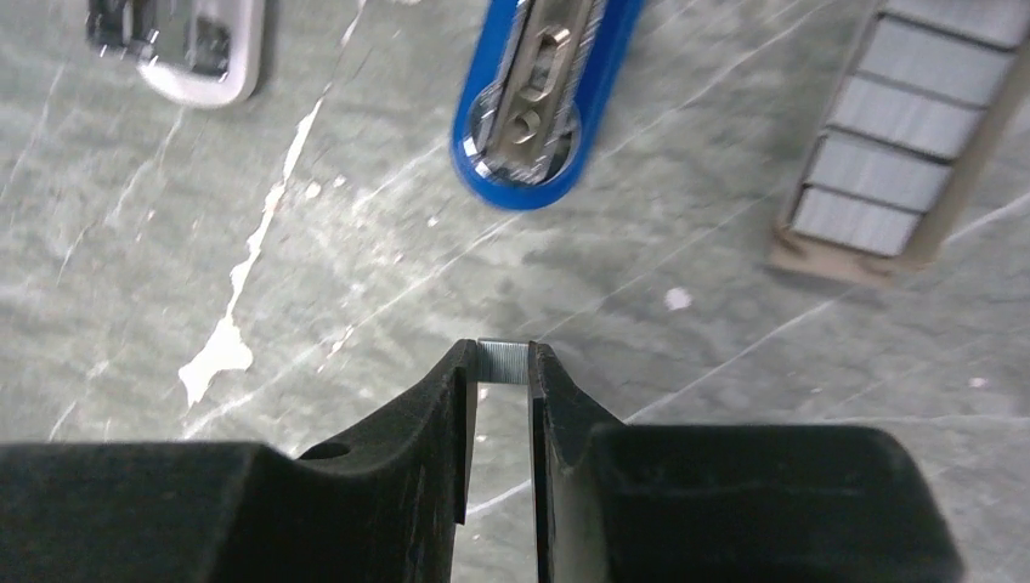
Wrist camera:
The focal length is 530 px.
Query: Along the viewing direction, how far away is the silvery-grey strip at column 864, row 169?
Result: 5 in
